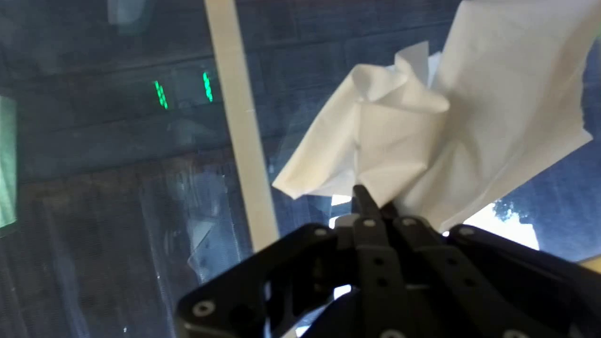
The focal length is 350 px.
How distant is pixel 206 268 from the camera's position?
1629 mm

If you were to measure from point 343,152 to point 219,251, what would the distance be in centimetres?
157.8

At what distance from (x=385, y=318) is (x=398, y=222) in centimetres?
5.8

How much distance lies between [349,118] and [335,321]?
93 mm

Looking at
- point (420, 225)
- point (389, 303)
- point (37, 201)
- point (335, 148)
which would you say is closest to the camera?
point (389, 303)

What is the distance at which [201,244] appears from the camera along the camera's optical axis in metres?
1.617

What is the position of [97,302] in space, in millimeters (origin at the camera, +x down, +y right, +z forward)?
(591, -900, 1543)

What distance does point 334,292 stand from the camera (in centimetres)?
12.5

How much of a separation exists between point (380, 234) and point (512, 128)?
0.078 metres

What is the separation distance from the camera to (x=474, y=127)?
0.151m

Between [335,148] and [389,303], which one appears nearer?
[389,303]

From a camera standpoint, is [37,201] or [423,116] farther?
[37,201]

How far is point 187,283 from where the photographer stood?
5.308ft

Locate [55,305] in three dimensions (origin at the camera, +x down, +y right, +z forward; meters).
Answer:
(0.589, -1.060, 1.506)

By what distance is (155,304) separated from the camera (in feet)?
5.242

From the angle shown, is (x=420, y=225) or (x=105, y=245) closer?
(x=420, y=225)

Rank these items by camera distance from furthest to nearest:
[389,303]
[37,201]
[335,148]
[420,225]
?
1. [37,201]
2. [335,148]
3. [420,225]
4. [389,303]

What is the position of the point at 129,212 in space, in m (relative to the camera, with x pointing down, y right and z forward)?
(0.191, -0.753, 1.534)

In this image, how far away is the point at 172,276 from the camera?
5.258ft

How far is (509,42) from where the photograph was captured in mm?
143

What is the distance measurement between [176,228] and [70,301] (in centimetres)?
53.7

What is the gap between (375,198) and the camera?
152 millimetres

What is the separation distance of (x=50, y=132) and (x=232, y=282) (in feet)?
5.512
